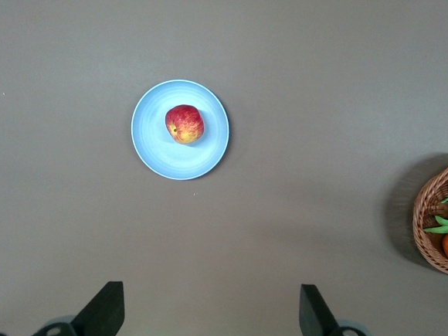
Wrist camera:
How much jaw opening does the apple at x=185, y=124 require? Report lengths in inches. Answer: 2.6
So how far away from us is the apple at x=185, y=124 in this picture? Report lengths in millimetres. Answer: 549
